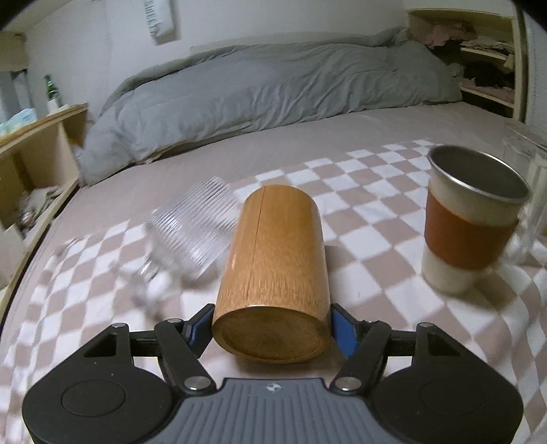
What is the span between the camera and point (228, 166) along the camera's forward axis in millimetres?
630

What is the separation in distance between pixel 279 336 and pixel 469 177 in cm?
18.5

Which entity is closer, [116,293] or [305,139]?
[116,293]

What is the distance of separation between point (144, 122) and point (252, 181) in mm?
634

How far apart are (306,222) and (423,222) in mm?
162

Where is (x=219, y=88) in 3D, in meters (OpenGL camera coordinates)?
(-0.191, 0.575, -0.774)

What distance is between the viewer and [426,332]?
0.277ft

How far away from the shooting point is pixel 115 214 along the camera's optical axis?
50.5 cm

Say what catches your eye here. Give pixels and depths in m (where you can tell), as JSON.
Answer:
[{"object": "wooden cup", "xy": [274, 270], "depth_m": 0.130}, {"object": "grey duvet", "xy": [274, 99], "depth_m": 0.816}, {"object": "checkered blanket", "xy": [376, 191], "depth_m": 0.298}, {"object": "clear mug", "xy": [530, 178]}, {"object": "ribbed clear glass", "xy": [195, 225]}, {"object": "sleeved steel cup", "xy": [468, 219], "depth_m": 0.122}]

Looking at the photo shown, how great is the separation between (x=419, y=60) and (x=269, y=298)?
1.553 m

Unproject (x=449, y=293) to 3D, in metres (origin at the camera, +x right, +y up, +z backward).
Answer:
(0.147, -0.037, -0.173)

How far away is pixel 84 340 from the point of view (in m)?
0.187

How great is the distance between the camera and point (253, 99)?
79.9cm

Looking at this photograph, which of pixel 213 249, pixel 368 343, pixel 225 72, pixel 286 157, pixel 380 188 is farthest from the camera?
pixel 225 72

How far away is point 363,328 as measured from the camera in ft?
0.332

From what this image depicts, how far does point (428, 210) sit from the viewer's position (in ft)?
0.521

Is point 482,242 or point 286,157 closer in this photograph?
point 482,242

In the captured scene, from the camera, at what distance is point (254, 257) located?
139mm
